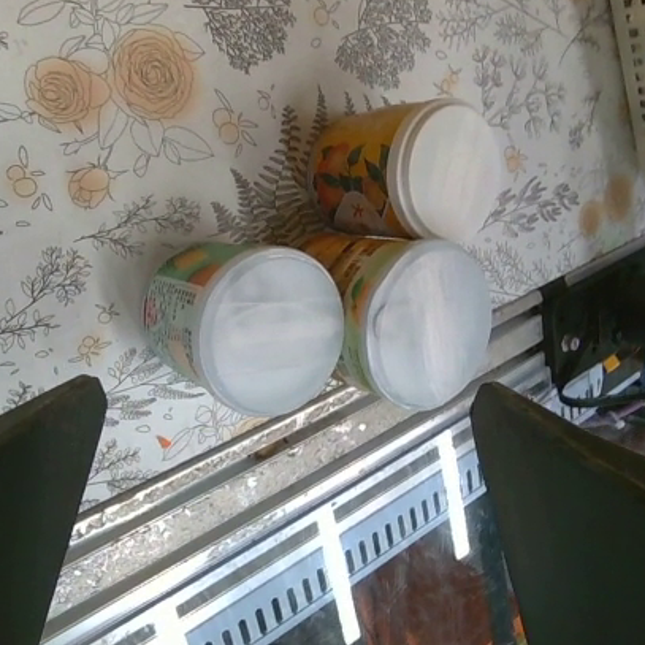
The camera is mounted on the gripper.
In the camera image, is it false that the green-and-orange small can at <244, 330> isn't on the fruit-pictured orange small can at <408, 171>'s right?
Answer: no
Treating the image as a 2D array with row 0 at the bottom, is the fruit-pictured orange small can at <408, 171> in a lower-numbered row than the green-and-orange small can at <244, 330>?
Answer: no
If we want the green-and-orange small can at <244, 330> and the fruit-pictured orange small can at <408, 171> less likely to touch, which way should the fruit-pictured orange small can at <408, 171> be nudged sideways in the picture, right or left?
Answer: right
